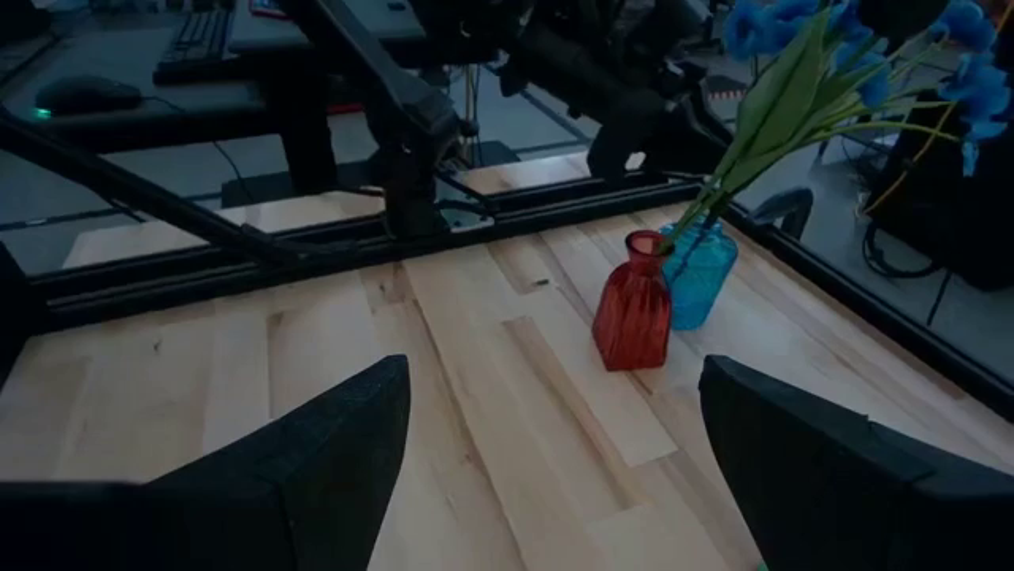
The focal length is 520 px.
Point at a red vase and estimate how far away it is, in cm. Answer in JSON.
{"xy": [636, 303], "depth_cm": 39.9}
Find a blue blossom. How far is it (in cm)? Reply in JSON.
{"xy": [962, 24], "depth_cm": 26.3}
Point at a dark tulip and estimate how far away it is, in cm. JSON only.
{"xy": [892, 26], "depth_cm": 24.1}
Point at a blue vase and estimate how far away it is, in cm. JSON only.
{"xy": [694, 286], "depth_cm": 43.8}
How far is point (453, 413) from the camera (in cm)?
38.9
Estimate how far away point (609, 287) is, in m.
0.415
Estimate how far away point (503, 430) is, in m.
0.378
